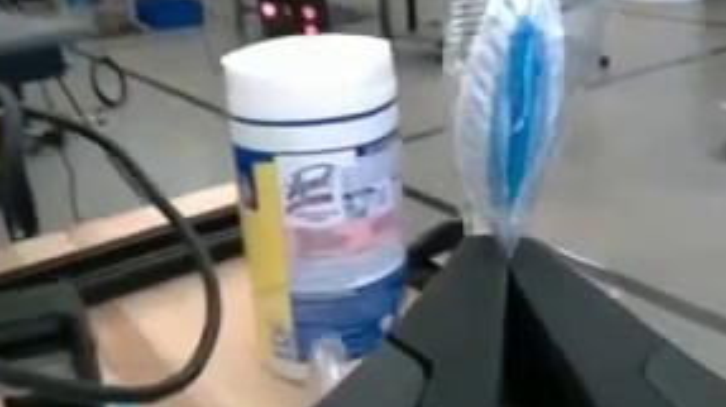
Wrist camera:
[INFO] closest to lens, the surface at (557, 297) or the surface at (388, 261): surface at (557, 297)
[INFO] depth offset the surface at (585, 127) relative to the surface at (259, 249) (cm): 345
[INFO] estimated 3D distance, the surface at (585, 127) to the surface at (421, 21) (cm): 246
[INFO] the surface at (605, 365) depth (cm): 7
